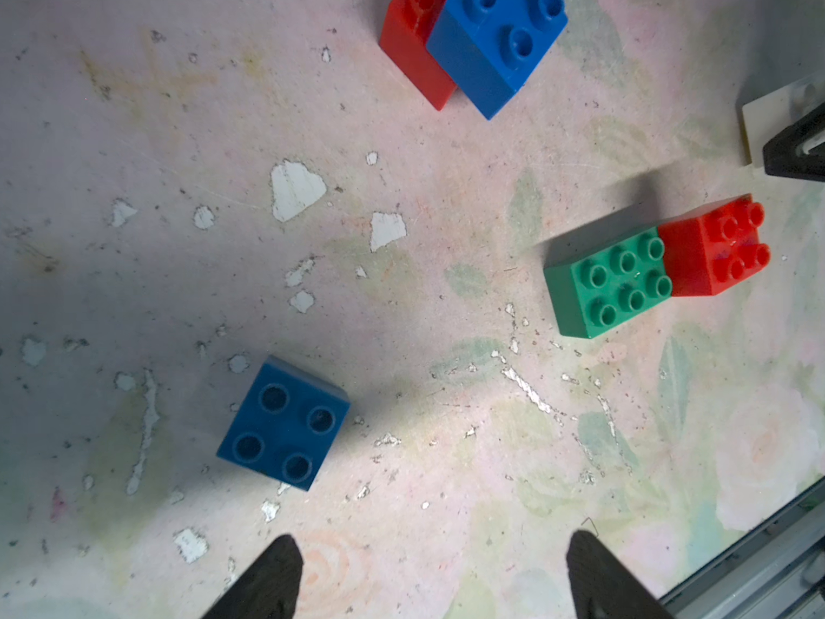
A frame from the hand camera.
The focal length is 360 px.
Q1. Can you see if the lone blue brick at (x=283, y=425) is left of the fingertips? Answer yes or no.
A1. Yes.

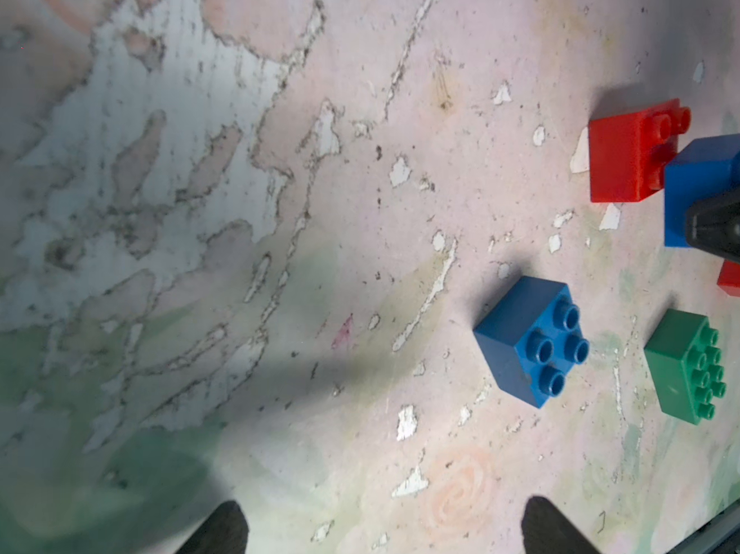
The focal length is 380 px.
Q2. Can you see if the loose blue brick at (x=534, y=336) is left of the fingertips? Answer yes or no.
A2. No.

